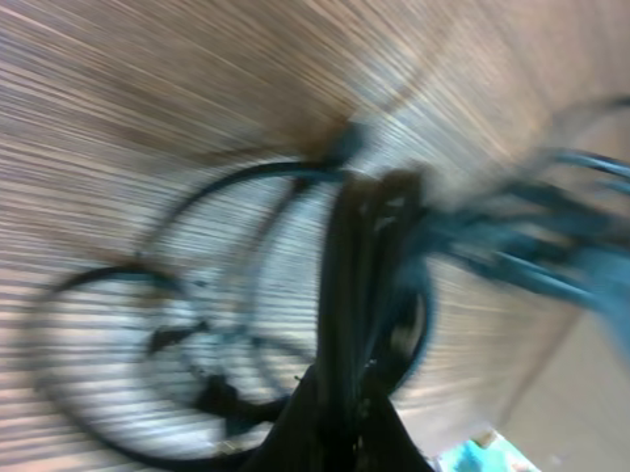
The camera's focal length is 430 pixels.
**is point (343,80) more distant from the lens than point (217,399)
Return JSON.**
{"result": false}

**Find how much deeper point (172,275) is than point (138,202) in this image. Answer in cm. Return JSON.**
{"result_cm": 2.5}

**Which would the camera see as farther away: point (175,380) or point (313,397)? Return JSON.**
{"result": "point (175,380)"}

